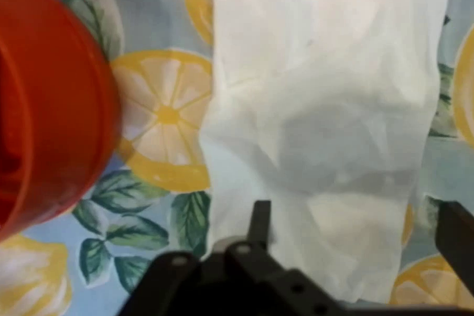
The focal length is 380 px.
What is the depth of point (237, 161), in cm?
18.3
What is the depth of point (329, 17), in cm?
16.7
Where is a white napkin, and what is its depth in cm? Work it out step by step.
Position in the image: (325, 75)
Endpoints: (202, 125), (423, 145)
Apparent span = √((423 − 202)² + (145 − 125)²) = 222 px
Actual span ≈ 10.1 cm
Depth = focal length × actual span ÷ apparent span = 380 × 10.1 ÷ 222 = 17.3 cm
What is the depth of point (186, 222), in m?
0.212
